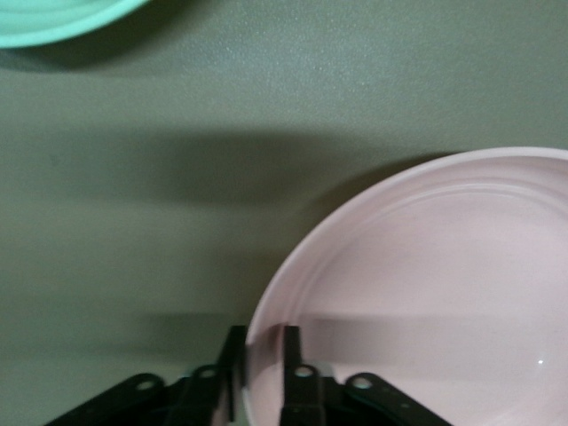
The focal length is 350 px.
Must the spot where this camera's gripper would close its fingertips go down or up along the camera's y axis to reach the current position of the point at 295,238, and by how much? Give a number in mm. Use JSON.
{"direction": "up", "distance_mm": 53}

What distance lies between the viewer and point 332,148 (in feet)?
0.464

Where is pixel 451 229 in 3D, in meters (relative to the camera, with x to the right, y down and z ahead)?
(0.067, 0.005, 0.139)

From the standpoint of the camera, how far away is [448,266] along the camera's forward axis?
0.473 feet

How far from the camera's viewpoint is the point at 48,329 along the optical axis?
164mm

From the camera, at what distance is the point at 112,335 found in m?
0.165

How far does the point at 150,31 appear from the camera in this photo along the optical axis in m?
0.128

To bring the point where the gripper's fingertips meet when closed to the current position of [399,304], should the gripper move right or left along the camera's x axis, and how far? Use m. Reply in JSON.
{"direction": "right", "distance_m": 0.060}

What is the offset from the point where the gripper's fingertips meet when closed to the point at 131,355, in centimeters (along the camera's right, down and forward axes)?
(-6.6, 0.6, 0.4)

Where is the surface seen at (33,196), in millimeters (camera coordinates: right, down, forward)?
(-109, -9, 146)

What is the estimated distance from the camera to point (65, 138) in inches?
5.48

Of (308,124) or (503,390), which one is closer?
(308,124)

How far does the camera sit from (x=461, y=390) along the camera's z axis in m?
0.161

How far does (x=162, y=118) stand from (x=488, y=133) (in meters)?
0.132

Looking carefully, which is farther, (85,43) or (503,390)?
(503,390)

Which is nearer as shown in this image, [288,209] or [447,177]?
[447,177]

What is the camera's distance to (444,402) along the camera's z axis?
163mm

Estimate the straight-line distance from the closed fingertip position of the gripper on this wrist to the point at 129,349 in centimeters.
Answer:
6.7

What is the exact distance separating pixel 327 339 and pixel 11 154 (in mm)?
155

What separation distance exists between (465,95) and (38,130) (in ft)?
0.565

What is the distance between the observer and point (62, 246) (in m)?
0.152

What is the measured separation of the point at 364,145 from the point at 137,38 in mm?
97

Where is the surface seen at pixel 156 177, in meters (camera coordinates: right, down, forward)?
(-0.055, -0.017, 0.144)

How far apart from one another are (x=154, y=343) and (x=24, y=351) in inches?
2.55

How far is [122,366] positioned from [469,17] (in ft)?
0.708
